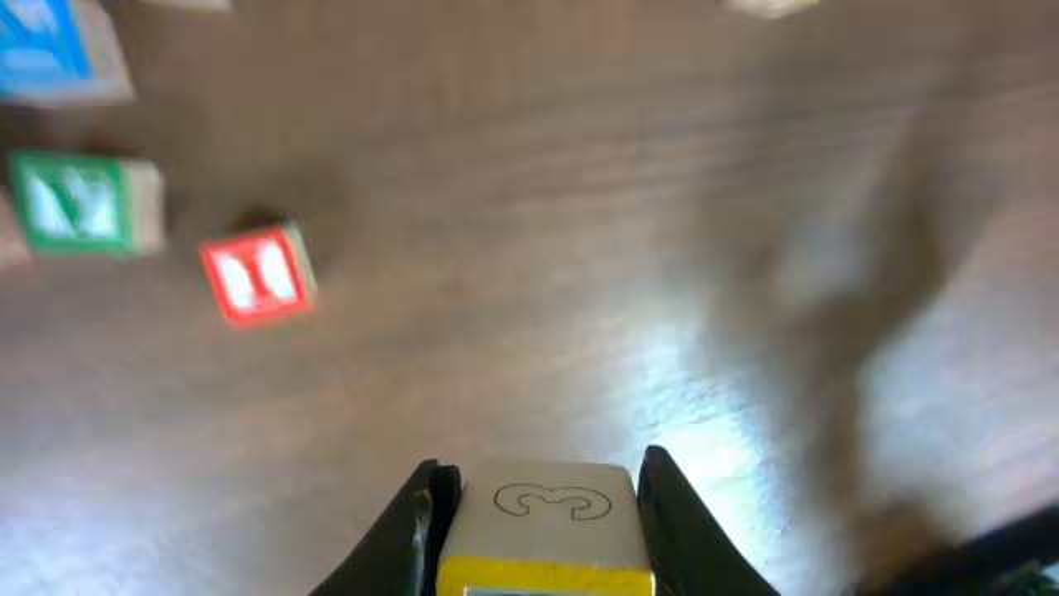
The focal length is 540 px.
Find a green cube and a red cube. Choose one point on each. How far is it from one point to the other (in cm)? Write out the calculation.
Green cube: pixel (83, 204), depth: about 17.8 cm
Red cube: pixel (257, 275), depth: about 19.8 cm
Offset across the image: about 5.4 cm
Depth offset = 19.8 - 17.8 = 2.0 cm
Distance = sqrt(offset across the image^2 + depth offset^2) = sqrt(5.4^2 + 2.0^2) = 5.8 cm
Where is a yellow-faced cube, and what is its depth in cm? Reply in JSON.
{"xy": [538, 528], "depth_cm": 7.3}
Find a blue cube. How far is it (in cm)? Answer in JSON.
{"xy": [58, 42], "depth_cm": 16.8}
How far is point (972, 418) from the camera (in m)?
0.36
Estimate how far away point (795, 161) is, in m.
0.28
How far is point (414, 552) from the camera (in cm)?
6.3
